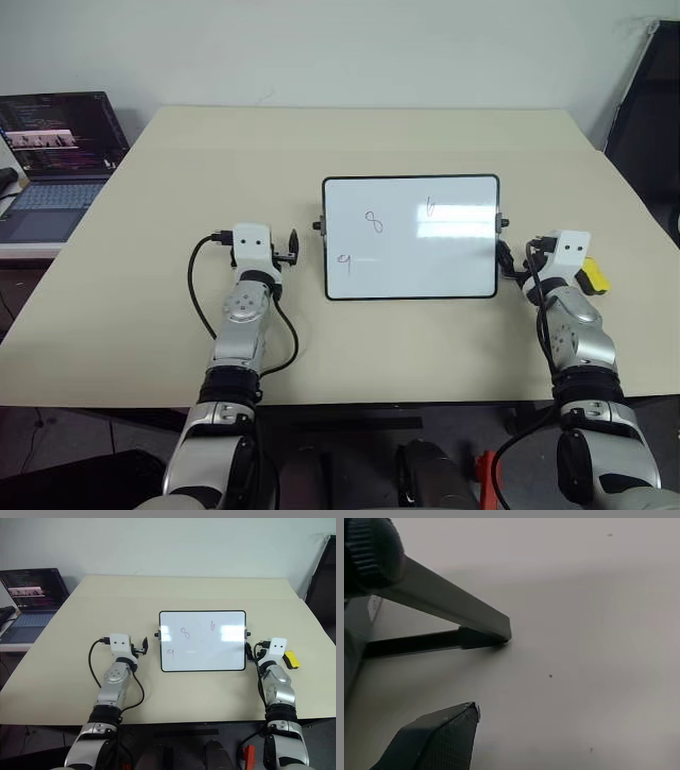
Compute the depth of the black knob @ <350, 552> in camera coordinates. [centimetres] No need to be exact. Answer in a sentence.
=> In this image, the depth of the black knob @ <350, 552> is roughly 9 cm.
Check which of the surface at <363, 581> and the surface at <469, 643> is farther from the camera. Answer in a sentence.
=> As for the surface at <363, 581> and the surface at <469, 643>, the farther away is the surface at <469, 643>.
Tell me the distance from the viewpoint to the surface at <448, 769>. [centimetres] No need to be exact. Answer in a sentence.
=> Along the camera's viewing axis, the surface at <448, 769> is 8 cm out.
